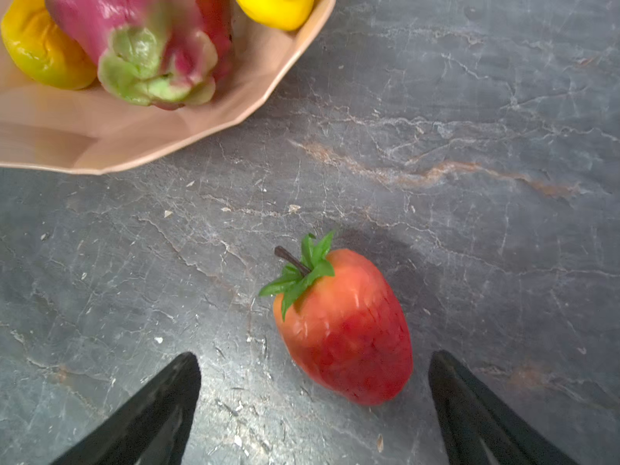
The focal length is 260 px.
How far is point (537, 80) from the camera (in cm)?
17.0
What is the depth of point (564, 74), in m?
0.17
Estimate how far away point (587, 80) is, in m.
0.17
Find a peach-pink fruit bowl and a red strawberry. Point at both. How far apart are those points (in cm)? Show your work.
Peach-pink fruit bowl: at (49, 133), depth ≈ 15.5 cm
Red strawberry: at (345, 326), depth ≈ 10.4 cm
Gap in the image plane ≈ 19.2 cm
Depth gap = 15.5 − 10.4 = 5.1 cm
Distance = √(gap in the image plane² + depth gap²) = √(19.2² + 5.1²) = 19.9 cm
